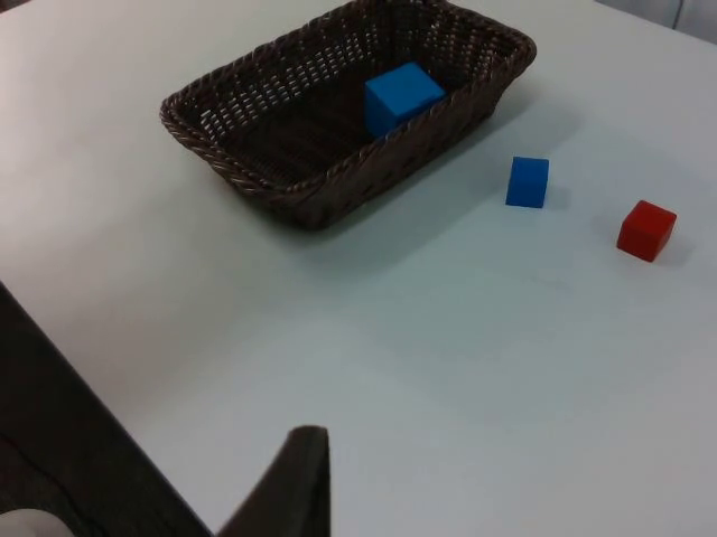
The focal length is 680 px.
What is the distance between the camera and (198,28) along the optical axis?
2.572ft

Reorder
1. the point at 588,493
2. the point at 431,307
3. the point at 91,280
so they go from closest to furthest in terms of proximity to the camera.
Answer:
the point at 588,493, the point at 431,307, the point at 91,280

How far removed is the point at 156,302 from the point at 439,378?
0.220 m

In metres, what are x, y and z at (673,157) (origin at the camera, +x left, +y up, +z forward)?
(-0.271, 0.112, 0.590)

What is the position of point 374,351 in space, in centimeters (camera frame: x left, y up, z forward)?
(-1.2, -4.5, 47.3)

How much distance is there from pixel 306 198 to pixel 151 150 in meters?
0.230

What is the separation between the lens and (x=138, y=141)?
2.129 ft

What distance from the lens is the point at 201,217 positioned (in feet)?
1.885

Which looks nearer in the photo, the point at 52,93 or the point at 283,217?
the point at 283,217

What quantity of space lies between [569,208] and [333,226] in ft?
0.630

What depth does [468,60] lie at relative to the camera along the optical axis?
642 millimetres

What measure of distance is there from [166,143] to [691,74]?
51.0 centimetres

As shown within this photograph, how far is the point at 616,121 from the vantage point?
0.627m

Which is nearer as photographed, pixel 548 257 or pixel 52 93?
pixel 548 257

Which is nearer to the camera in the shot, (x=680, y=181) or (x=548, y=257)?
(x=548, y=257)

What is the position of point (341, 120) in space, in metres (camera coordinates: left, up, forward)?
(0.015, 0.157, 0.637)

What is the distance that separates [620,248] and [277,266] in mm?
263

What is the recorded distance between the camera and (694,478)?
0.400 metres

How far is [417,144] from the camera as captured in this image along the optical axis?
0.551 metres

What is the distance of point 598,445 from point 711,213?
0.785 feet

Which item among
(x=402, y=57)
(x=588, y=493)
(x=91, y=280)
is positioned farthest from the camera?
(x=402, y=57)

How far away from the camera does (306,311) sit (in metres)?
0.500

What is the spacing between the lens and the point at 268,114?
63.3 centimetres
